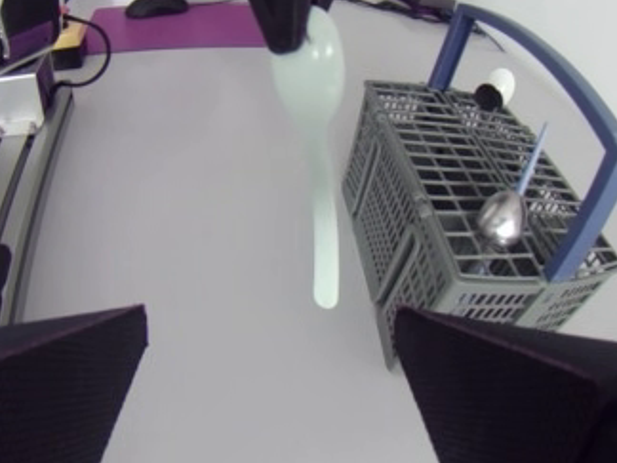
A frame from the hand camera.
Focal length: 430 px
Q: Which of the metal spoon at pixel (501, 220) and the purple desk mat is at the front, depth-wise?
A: The metal spoon
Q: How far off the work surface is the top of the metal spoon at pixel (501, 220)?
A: 14.4 cm
